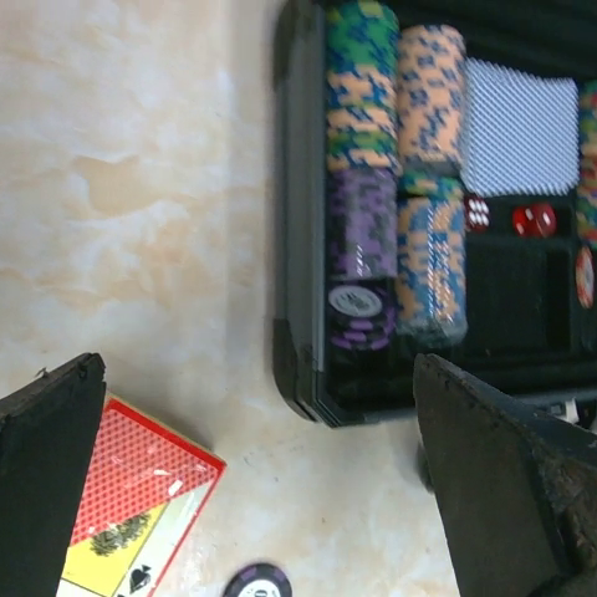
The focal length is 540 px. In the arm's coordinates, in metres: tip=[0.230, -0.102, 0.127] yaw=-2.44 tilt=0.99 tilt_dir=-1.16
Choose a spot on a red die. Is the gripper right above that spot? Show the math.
Red die: pixel (478, 212)
Where the gripper would land: (155, 352)
Gap right in the image ≈ 0.181 m
Gap up in the image ≈ 0.079 m
Image right, in the arm's axes = (cos(yaw), sin(yaw)) = (cos(-2.44), sin(-2.44)) = (-0.764, -0.645)
Image up, in the arm's axes = (-sin(yaw), cos(yaw)) = (0.645, -0.764)
Move = gap right × image right + gap up × image up = 0.181 × (-0.764, -0.645) + 0.079 × (0.645, -0.764) = (-0.087, -0.177) m
Goal = tip + move = (0.230, -0.102) + (-0.087, -0.177) = (0.143, -0.279) m
Length of the move = √((-0.087)² + (-0.177)²) = 0.197 m
Lined up (within 0.02 m)? 0.197 ≥ 0.02, so no
